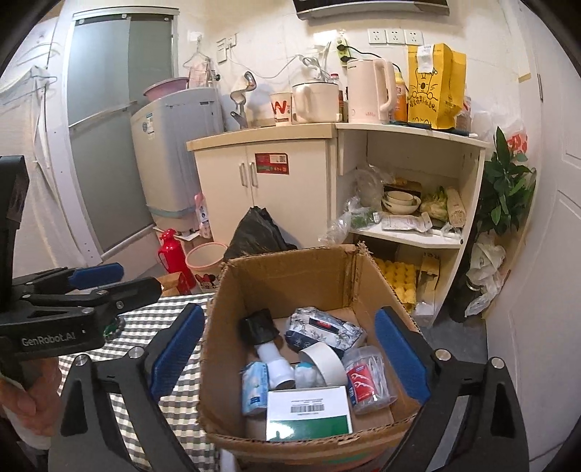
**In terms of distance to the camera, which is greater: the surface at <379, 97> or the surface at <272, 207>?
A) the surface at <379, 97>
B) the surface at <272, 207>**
B

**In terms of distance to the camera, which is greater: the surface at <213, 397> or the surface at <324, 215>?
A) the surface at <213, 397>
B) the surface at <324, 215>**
B

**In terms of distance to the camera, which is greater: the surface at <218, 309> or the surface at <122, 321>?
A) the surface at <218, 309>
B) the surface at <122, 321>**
B

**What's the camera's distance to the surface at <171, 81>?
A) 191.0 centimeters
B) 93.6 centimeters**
B

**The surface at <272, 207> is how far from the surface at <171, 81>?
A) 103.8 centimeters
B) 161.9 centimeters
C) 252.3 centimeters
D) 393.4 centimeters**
A

